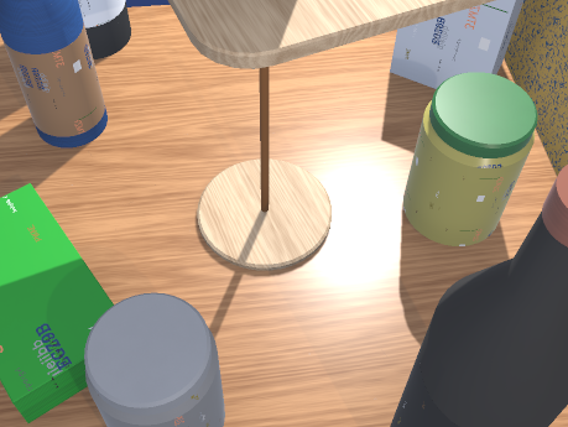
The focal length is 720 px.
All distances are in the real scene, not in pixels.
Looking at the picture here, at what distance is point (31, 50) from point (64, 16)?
3.7 centimetres

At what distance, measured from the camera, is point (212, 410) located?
45.1 cm

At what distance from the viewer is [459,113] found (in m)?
0.516

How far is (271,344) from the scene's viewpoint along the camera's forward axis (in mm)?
547

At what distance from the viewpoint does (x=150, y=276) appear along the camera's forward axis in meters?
0.580

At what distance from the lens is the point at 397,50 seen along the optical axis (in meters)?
0.696

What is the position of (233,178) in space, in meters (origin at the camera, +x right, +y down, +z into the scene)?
(-0.044, -0.030, 0.629)

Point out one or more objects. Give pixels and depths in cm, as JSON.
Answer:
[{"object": "bottle", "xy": [507, 348], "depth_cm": 31.1}, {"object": "jar", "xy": [468, 157], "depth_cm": 51.3}]

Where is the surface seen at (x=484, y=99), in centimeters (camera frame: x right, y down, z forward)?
(14.6, -8.3, 52.5)

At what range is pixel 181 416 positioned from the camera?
415 mm

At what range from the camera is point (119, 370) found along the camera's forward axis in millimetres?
408

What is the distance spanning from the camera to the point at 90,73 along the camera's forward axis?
0.616 metres
